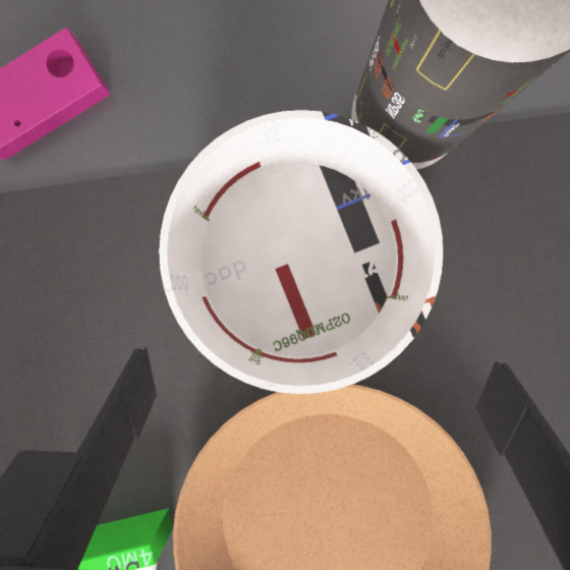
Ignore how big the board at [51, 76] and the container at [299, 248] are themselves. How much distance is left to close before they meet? Approximately 0.097 m
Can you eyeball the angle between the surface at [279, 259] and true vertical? Approximately 90°
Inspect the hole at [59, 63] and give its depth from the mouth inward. Approximately 0.010 m
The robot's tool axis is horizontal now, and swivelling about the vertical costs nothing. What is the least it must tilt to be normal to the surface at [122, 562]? Approximately 90°
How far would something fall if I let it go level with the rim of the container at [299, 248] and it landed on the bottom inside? Approximately 0.057 m
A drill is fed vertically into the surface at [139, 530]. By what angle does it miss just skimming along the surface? Approximately 0°
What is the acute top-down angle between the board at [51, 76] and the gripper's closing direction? Approximately 34°
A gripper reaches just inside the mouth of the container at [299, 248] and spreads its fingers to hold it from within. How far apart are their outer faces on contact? Approximately 0.129 m
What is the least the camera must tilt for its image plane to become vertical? Approximately 89°
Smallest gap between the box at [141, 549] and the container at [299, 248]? Approximately 0.112 m
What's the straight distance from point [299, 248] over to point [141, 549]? Approximately 0.193 m
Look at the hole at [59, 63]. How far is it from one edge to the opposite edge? Approximately 0.017 m
